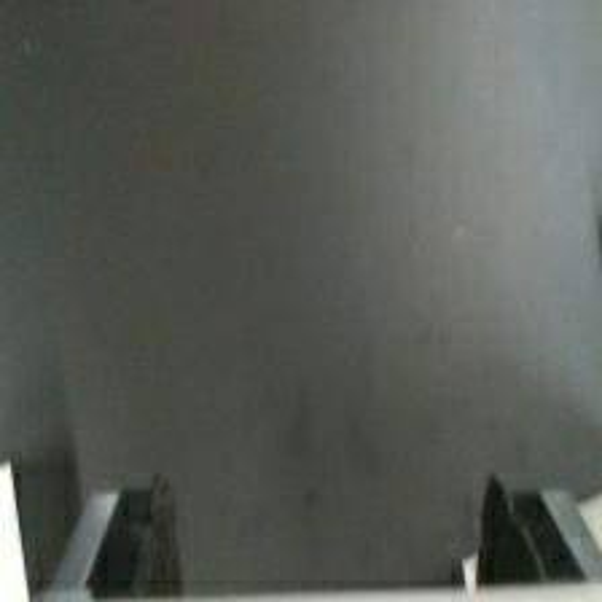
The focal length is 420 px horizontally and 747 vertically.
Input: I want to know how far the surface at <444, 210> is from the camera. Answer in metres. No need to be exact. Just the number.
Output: 0.24
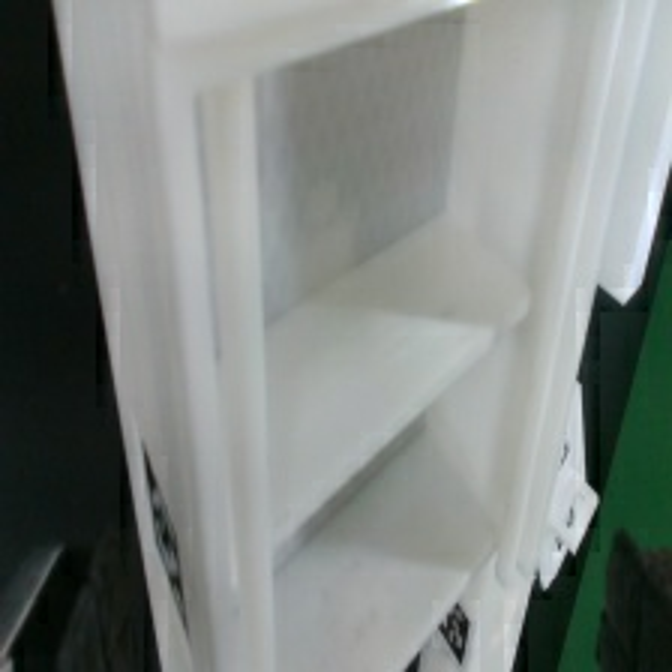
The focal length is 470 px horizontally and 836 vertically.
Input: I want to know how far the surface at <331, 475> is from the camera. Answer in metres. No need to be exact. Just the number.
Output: 0.11
